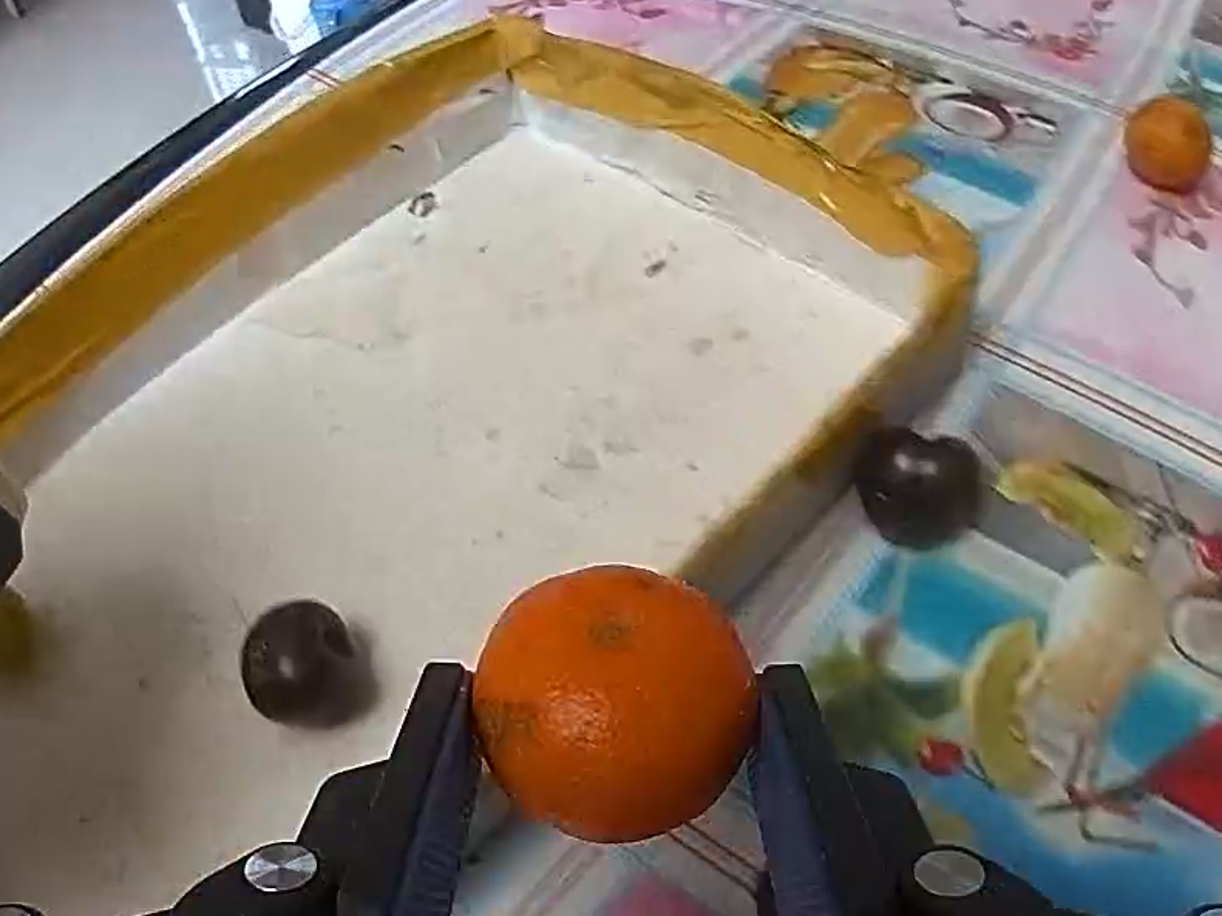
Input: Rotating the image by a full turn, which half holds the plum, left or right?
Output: Left.
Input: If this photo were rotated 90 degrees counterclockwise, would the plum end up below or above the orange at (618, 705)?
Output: Below.
